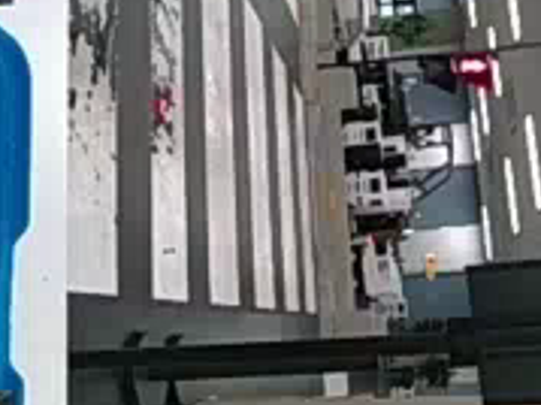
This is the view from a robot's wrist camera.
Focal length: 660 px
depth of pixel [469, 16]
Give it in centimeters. Roughly 615.3 centimeters.
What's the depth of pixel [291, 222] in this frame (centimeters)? That's 533.7 centimeters.
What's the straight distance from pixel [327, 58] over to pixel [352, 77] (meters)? They're about 0.290 meters apart.
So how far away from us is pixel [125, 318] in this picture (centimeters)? 234.7 centimeters from the camera.
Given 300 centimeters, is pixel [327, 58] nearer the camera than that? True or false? false
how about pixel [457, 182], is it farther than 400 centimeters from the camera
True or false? true
